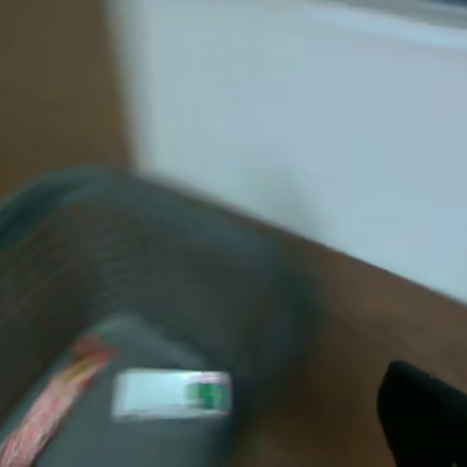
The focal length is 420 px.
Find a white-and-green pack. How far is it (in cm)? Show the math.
Location: (170, 395)
Edges: (113, 395), (231, 395)
Size in the image = 231 - 113 = 118 px
True size ~ 14.7 cm
Distance = focal length * true size / size in the image = 420 * 14.7 / 118 = 52.3 cm
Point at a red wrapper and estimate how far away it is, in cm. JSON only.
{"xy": [57, 388], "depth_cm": 52.5}
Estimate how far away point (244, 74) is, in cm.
59.4
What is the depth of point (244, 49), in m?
0.571
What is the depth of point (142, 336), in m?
0.580
